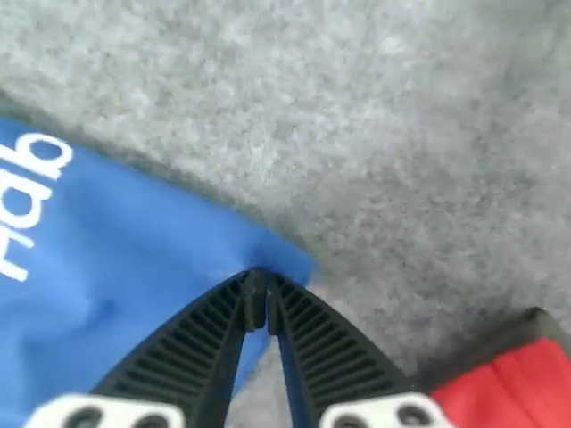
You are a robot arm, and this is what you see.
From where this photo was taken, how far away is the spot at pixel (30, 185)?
About 4.4 in from the camera.

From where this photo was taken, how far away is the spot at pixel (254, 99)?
About 4.8 in from the camera.

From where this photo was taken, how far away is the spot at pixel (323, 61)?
About 4.7 in from the camera.

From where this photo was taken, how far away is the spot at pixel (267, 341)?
About 5.4 in from the camera.

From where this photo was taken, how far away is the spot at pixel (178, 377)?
About 3.2 in from the camera.

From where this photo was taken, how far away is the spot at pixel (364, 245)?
About 5.4 in from the camera.

